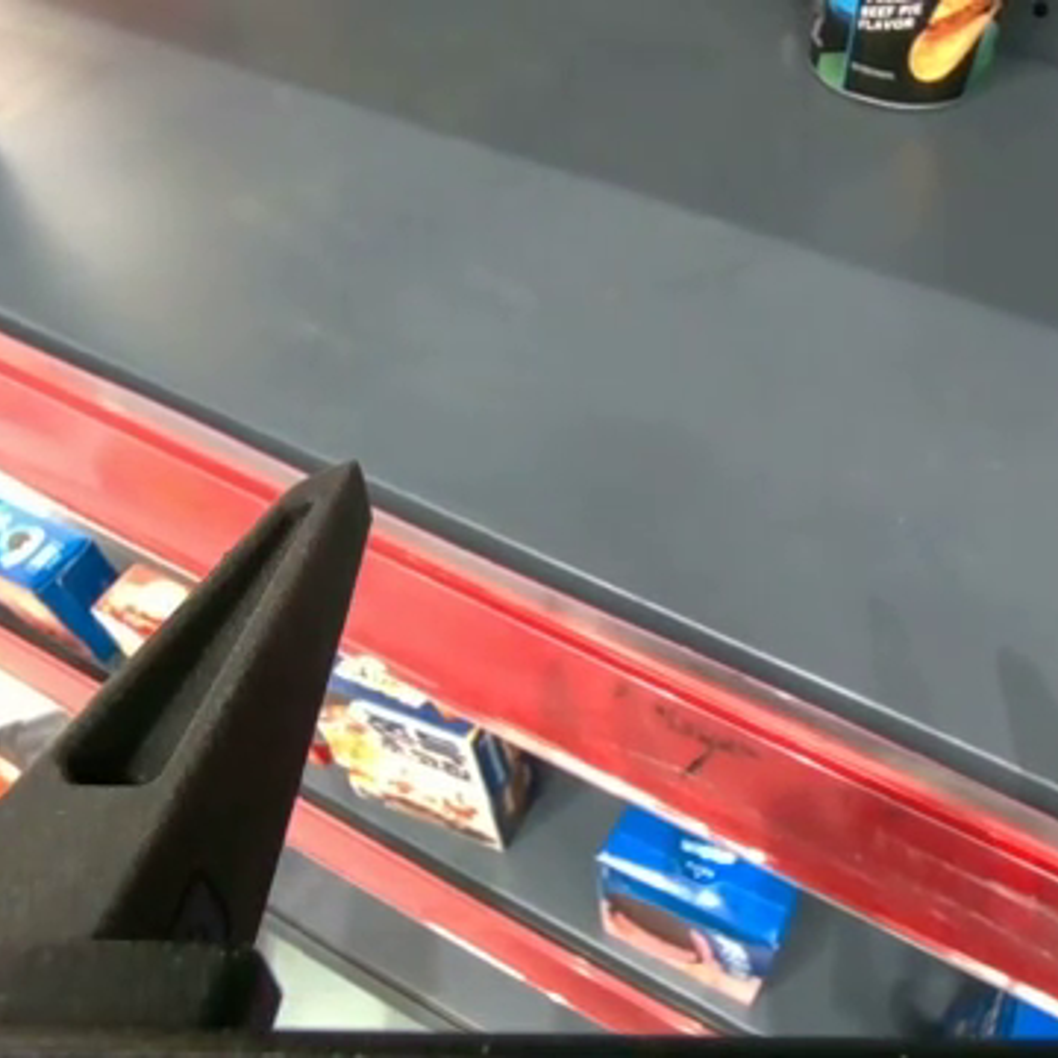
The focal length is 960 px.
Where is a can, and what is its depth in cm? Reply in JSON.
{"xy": [897, 48], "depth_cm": 35.9}
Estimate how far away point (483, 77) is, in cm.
36.2
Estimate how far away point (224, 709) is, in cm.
8.3
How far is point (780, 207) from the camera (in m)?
0.32
